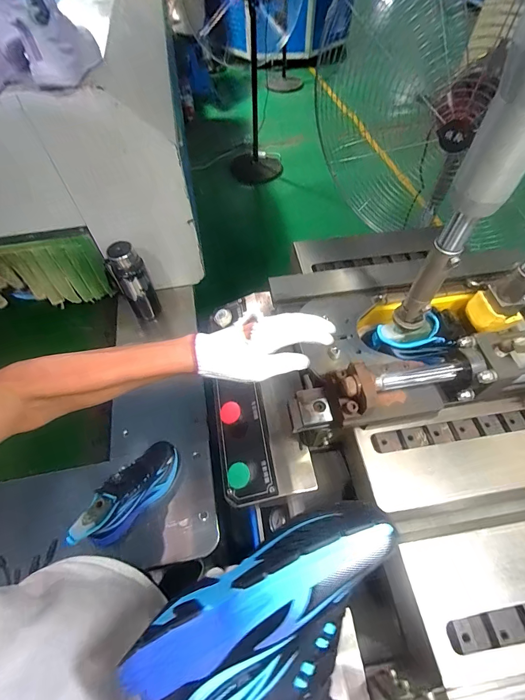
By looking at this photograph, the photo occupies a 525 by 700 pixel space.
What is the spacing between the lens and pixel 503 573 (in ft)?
1.213

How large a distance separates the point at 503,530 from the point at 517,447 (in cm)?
13.3

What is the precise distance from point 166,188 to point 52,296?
1.618 ft

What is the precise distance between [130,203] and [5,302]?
52.2 centimetres

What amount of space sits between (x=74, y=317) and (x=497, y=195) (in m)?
1.097

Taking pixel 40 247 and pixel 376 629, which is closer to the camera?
pixel 376 629

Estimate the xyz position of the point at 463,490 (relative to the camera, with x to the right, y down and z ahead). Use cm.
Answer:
(26.8, 18.7, 44.6)

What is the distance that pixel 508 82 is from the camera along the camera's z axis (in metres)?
0.277

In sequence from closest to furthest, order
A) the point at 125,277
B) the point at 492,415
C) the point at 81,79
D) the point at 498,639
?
the point at 498,639
the point at 492,415
the point at 81,79
the point at 125,277

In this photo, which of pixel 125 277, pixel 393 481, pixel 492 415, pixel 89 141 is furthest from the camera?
pixel 125 277

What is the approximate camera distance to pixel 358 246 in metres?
0.694

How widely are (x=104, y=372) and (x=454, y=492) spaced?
47.6 centimetres

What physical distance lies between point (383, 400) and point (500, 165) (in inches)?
11.75

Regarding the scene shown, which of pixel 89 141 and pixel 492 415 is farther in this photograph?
pixel 89 141

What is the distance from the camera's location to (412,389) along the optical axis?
48.0 centimetres

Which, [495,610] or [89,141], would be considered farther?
[89,141]

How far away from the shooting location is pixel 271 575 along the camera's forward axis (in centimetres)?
22.5

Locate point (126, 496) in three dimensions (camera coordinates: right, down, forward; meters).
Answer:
(-0.270, 0.290, 0.662)

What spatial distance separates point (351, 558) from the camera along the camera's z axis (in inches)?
9.13

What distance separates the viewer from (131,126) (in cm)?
70.3

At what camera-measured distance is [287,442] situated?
56.5cm

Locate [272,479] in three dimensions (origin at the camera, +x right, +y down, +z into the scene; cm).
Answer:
(1.7, 21.1, 54.5)

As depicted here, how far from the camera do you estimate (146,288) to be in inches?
36.77
